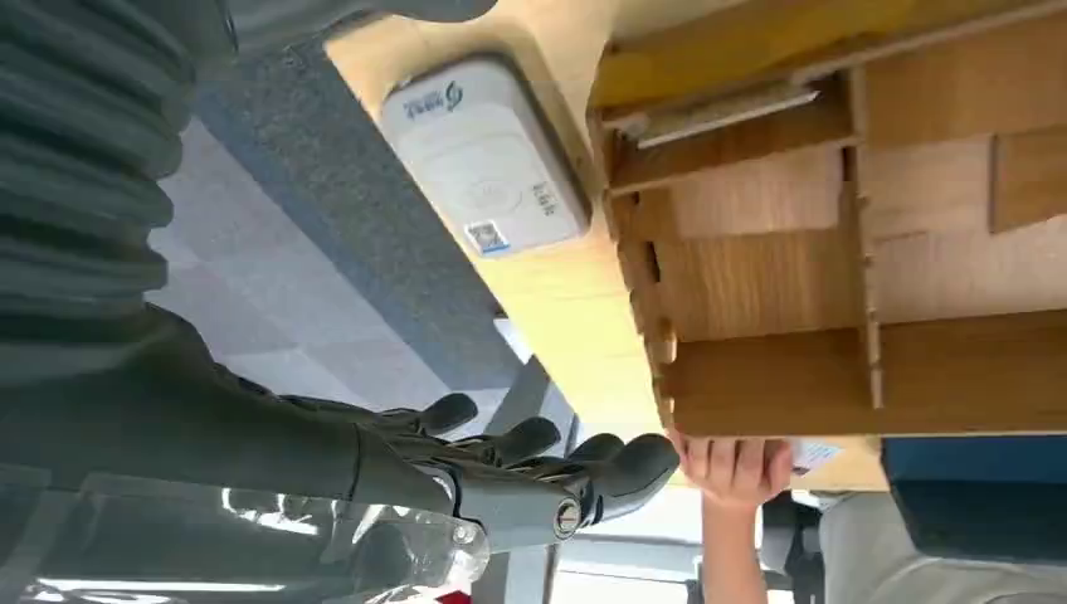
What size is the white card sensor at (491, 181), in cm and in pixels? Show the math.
True size: about 12.2 cm
Edges: (437, 65), (524, 250)
Size in the image = sqrt((524 - 437)^2 + (250 - 65)^2) = 204 px
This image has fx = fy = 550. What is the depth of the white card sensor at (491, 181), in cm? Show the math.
Depth = focal length * true size / size in the image = 550 * 12.2 / 204 = 32.9 cm
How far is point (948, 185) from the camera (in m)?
0.23
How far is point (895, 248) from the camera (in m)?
0.26
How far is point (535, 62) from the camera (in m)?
0.29
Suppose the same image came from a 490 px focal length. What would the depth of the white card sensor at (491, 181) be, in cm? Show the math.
Depth = focal length * true size / size in the image = 490 * 12.2 / 204 = 29.3 cm
